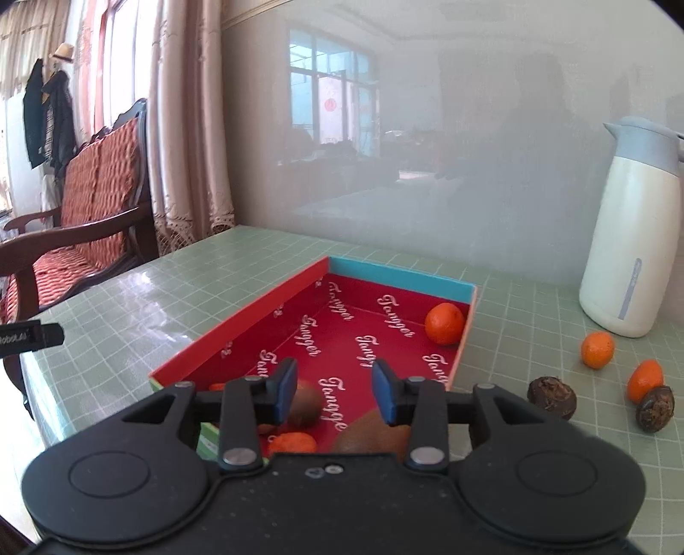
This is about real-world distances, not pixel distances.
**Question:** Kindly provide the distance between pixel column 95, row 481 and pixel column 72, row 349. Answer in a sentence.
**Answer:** As the crow flies, pixel column 95, row 481 to pixel column 72, row 349 is 36.2 centimetres.

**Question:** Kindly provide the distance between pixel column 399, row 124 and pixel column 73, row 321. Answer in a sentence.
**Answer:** As the crow flies, pixel column 399, row 124 to pixel column 73, row 321 is 58.8 centimetres.

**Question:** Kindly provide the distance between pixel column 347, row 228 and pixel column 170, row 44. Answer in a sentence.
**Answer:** As the crow flies, pixel column 347, row 228 to pixel column 170, row 44 is 61.3 centimetres.

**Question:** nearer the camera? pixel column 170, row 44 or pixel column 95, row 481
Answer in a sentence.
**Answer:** The nearer to the camera, of pixel column 170, row 44 and pixel column 95, row 481, is pixel column 95, row 481.

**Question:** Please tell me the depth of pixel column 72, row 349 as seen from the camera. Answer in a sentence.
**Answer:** Measured from the camera, pixel column 72, row 349 is 27.8 centimetres away.

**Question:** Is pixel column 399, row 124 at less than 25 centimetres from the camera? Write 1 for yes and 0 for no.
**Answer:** 0

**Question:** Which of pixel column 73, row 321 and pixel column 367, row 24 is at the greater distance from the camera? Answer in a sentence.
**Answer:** Of pixel column 73, row 321 and pixel column 367, row 24, the camera is farther from pixel column 367, row 24.

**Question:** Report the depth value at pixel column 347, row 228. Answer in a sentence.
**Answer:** The image puts pixel column 347, row 228 at a depth of 60.8 centimetres.

